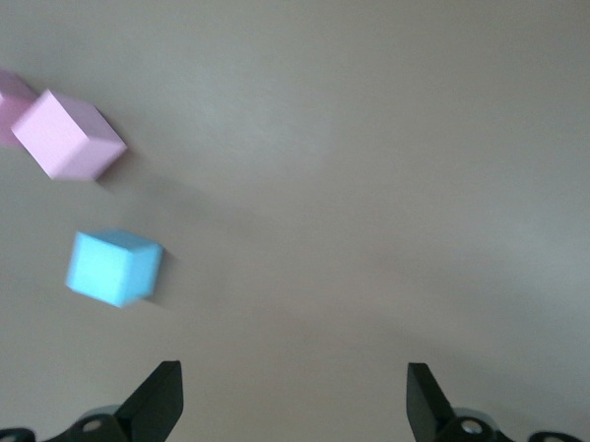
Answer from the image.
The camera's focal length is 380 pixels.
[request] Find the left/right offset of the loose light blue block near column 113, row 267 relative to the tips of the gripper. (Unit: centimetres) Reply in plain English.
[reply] Measured left/right from the fingertips, the loose light blue block near column 113, row 267 sits 20.0 centimetres left.
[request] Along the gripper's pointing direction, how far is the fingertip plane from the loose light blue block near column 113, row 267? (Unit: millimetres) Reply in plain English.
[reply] Projected onto the approach axis, the distance from the fingertips to the loose light blue block near column 113, row 267 comes to 227 millimetres.
